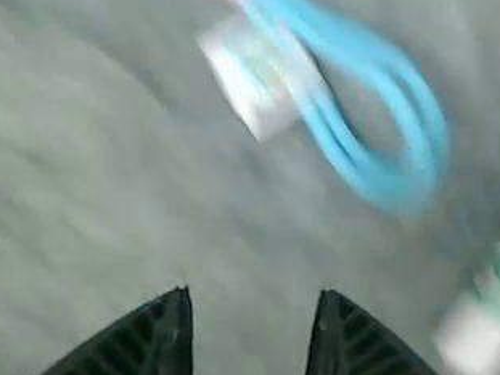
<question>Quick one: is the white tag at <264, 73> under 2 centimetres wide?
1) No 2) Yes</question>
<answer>1) No</answer>
